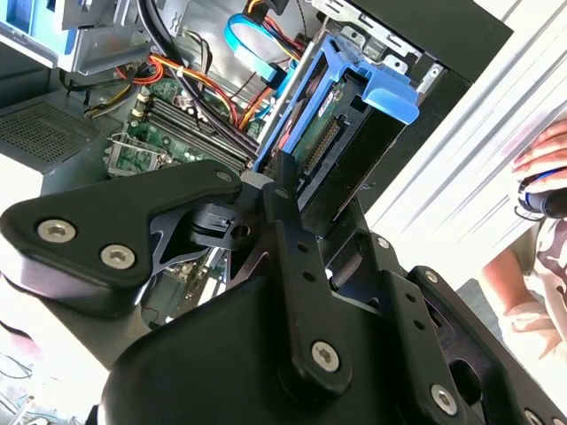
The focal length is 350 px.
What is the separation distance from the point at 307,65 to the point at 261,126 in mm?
116

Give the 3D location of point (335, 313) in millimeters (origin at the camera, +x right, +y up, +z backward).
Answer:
(11, -22, -75)

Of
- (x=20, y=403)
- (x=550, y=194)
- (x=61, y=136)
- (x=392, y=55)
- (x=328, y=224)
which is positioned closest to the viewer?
(x=328, y=224)

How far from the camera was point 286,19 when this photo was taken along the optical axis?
0.370m

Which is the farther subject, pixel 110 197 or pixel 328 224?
pixel 328 224

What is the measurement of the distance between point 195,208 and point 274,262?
30 mm

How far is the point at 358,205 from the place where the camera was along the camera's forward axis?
0.143 m

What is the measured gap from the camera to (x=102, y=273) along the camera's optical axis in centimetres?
6.4

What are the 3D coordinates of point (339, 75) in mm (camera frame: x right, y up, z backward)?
(21, 50, -130)

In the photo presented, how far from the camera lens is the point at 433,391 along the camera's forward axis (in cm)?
6.8

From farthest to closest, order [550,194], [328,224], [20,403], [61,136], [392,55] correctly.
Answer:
[20,403], [550,194], [61,136], [392,55], [328,224]

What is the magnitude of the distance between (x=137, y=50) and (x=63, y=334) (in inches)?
13.90

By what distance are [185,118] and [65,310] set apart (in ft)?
1.238

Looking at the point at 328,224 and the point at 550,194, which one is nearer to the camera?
the point at 328,224

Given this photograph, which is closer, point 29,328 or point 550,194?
point 29,328

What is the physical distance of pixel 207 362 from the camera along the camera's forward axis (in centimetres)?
6.0

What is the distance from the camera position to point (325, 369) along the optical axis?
6.2cm

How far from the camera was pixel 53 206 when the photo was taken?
0.071 m

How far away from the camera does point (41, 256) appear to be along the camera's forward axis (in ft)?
0.200

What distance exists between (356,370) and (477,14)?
8.83 inches

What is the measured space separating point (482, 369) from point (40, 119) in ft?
1.436

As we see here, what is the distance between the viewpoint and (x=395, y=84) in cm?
11.5

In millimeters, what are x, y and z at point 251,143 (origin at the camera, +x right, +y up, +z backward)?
(-31, 67, -353)
